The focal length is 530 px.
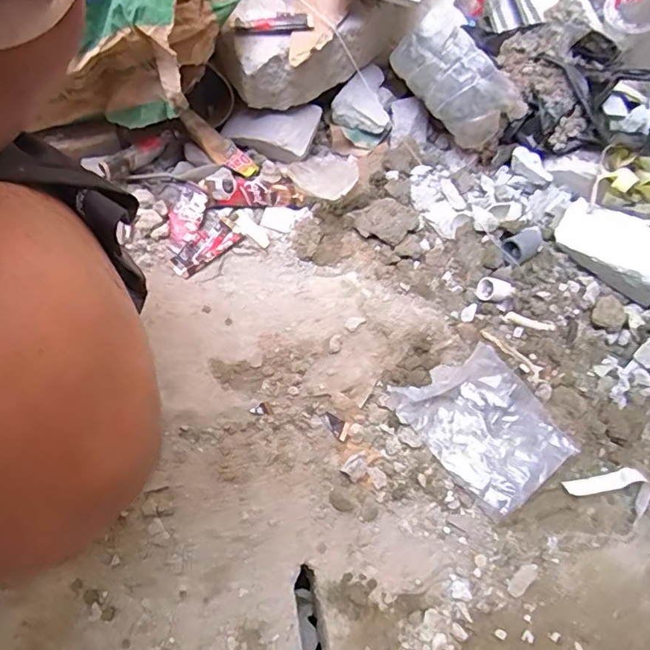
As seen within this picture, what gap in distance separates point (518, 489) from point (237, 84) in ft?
1.76

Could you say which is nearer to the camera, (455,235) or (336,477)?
(336,477)

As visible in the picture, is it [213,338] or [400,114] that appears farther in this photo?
[400,114]

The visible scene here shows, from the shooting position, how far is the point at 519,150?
0.68 meters

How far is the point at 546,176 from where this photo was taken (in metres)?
0.66

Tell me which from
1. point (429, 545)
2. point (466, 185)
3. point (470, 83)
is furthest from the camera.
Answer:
point (466, 185)

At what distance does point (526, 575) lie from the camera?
0.55 meters

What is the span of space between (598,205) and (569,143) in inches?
3.34

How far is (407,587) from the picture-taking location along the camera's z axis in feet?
1.74

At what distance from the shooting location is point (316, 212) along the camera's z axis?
649mm

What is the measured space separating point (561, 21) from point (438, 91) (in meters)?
0.21

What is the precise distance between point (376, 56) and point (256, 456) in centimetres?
50.6

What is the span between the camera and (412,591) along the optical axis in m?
0.53

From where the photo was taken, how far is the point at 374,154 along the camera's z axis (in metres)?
0.67

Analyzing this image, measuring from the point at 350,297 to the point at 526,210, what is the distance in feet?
0.81

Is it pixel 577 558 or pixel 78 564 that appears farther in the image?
pixel 577 558

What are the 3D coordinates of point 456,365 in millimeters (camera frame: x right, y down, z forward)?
(143, 45, 598)

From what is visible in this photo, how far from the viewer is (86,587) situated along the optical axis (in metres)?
0.49

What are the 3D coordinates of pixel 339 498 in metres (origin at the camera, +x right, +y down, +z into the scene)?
(0.013, 0.177, 0.548)

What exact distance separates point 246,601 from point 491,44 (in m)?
0.73

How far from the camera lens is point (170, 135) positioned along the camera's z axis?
2.108 feet

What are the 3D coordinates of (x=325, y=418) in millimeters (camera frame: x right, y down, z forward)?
(-1, 100, 569)

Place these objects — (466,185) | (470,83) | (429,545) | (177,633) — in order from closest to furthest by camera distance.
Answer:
1. (177,633)
2. (429,545)
3. (470,83)
4. (466,185)
